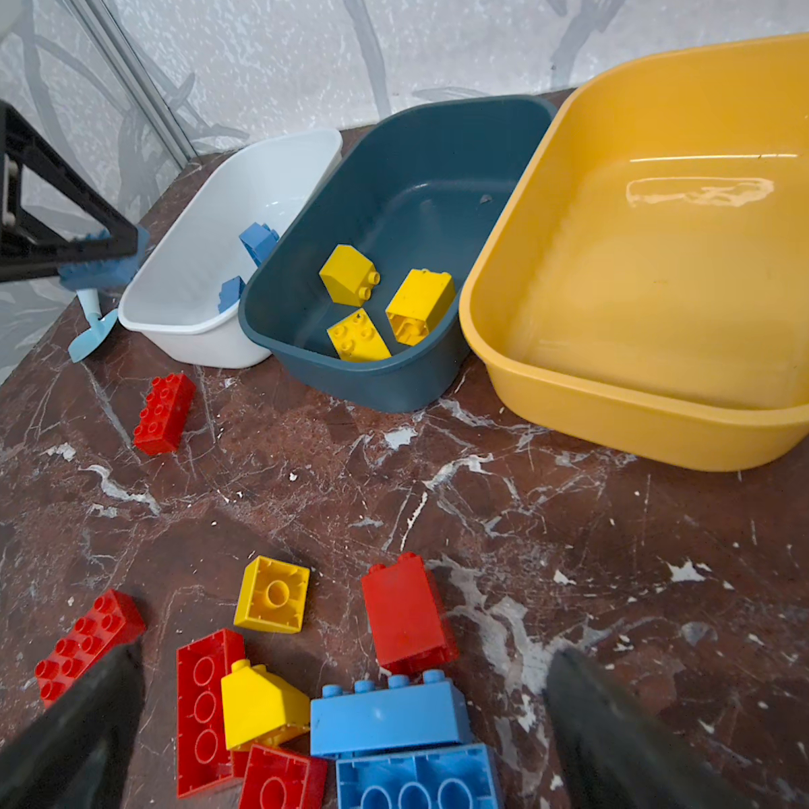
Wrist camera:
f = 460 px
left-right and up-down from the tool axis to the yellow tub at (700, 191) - right by 240 mm, up by 72 mm
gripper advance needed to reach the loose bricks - 53 mm
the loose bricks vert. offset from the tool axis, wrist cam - down by 104 mm
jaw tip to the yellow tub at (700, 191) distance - 362 mm
